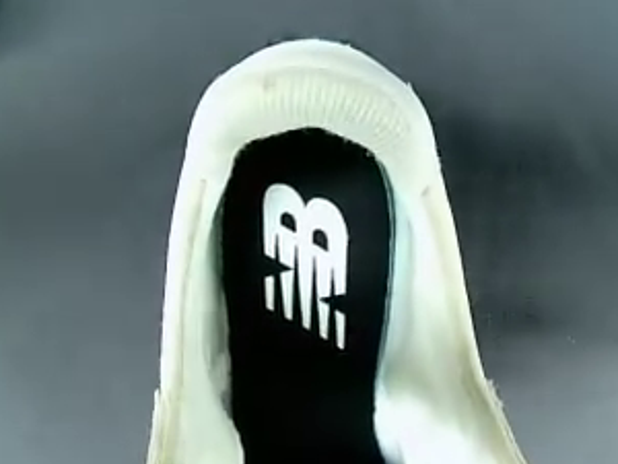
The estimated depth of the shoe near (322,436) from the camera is 15 cm.
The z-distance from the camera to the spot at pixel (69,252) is 19 cm.
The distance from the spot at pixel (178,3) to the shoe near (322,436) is 20 cm.
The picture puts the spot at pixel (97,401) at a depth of 19 cm.
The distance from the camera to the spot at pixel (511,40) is 18 cm.
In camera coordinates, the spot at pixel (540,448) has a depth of 20 cm.
